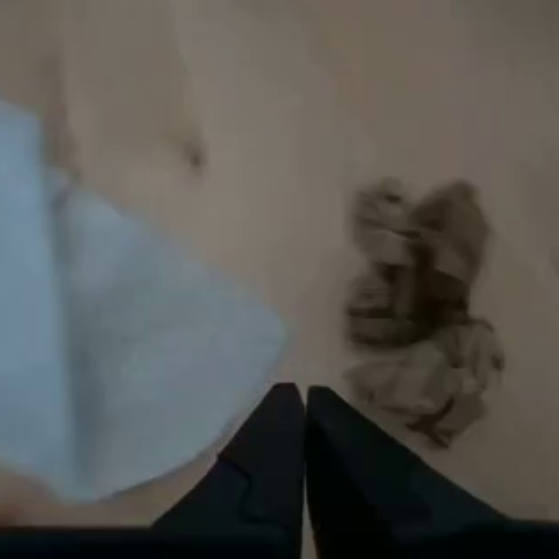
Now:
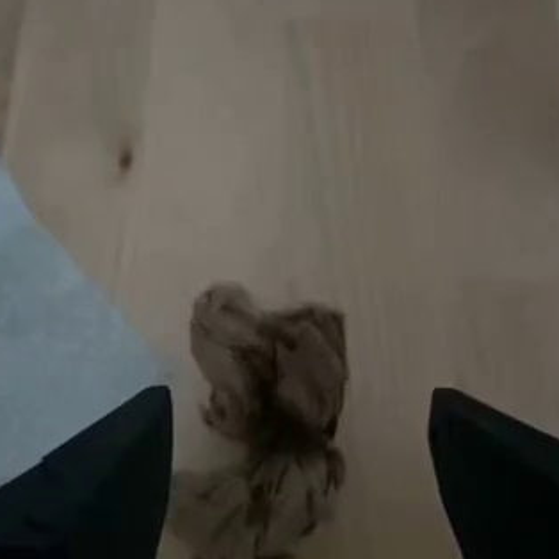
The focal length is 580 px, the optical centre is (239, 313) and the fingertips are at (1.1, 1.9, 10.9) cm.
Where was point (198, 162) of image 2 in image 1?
[260, 138]
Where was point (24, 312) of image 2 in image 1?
[159, 312]
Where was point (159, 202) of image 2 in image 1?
[238, 182]
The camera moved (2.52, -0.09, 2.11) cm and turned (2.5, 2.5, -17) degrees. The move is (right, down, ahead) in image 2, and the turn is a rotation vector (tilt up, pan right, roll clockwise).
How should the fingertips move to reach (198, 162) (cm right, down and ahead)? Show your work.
In image 1: (260, 138)
Lens distortion: small
Corrected for the turn = (260, 138) rotated by (-2.5, -2.5, 17) degrees = (281, 175)
Parallax in x = 281 − 198 = 83 px
Pixels from centre = 281 − 239 = 42 px
Depth = (focal length × move right − pixels from centre × move ahead) ÷ parallax = (580 × 2.52 − 42 × 2.11) ÷ 83 = (1461.6 − 88.62) ÷ 83 = 1372.98 ÷ 83 = 16.5 cm
Right of the camera = (x − centre x) × depth ÷ focal length = (198 − 239) × 16.5 ÷ 580 = -1.2 cm
Down from the camera = (y − centre y) × depth ÷ focal length = (162 − 313) × 16.5 ÷ 580 = -4.3 cm
Offset = (right, down, depth) − fingertips = (-1.2, -4.3, 16.5) − (1.1, 1.9, 10.9) = (-2.3, -6.2, 5.6) cm
Would closing now pinch that exact spot? no
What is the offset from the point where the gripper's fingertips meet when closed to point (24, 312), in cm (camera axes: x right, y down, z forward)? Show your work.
In image 1: (159, 312)
Lens distortion: small
Corrected for the turn = (159, 312) rotated by (-2.5, -2.5, 17) degrees = (133, 310)
Parallax in x = 133 − 24 = 109 px
Pixels from centre = 133 − 239 = -106 px
Depth = (focal length × move right − pixels from centre × move ahead) ÷ parallax = (580 × 2.52 − (-106) × 2.11) ÷ 109 = (1461.6 − (-223.66)) ÷ 109 = 1685.26 ÷ 109 = 15.5 cm
Right of the camera = (x − centre x) × depth ÷ focal length = (24 − 239) × 15.5 ÷ 580 = -5.7 cm
Down from the camera = (y − centre y) × depth ÷ focal length = (312 − 313) × 15.5 ÷ 580 = 0.0 cm
Offset = (right, down, depth) − fingertips = (-5.7, 0.0, 15.5) − (1.1, 1.9, 10.9) = (-6.8, -1.9, 4.6) cm
Would closing now pinch that exact spot? no
